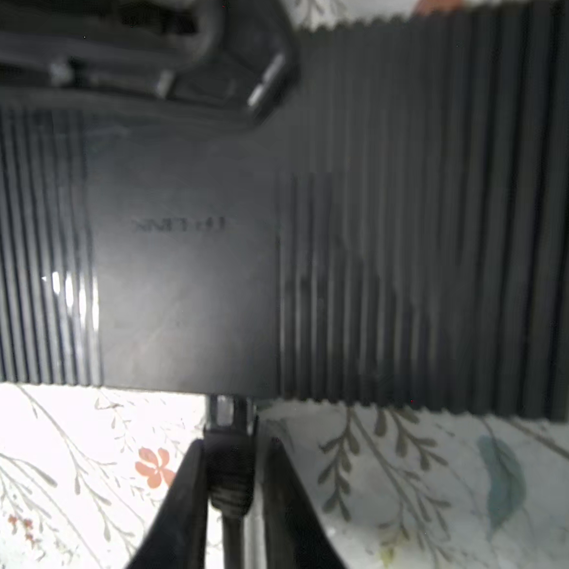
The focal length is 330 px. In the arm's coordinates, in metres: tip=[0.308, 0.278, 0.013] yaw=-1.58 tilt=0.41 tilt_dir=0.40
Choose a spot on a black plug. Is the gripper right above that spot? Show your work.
Black plug: at (231, 466)
Going straight down, the gripper lands at: (233, 456)
Offset right in the picture ≈ 0.002 m
Offset up in the picture ≈ 0.006 m, after correcting for the viewing angle (in raw pixels, the point is below the landing spot)
Picture right, in the arm's axes = (cos(yaw), sin(yaw)) = (cos(-1.58), sin(-1.58)) = (-0.009, -1.000)
Picture up, in the arm's axes = (-sin(yaw), cos(yaw)) = (1.000, -0.009)
Move = offset right * picture right + offset up * picture up = 0.002 * (-0.009, -1.000) + 0.006 * (1.000, -0.009) = (0.006, -0.002) m
Target = tip + move = (0.308, 0.278) + (0.006, -0.002) = (0.314, 0.276) m
Distance to move = sqrt(0.006^2 + (-0.002)^2) = 0.006 m
Lined up (within 0.02 m)? 0.006 < 0.02, so yes
